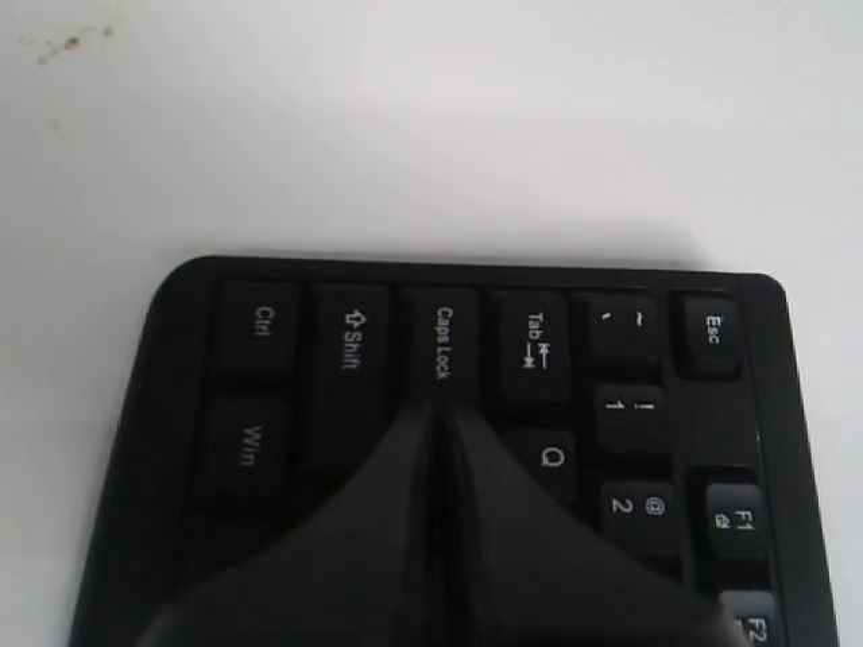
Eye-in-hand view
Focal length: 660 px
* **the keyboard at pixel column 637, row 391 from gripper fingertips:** 4.6 cm
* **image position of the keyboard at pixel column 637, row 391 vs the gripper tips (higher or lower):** higher
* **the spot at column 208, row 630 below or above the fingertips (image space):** below
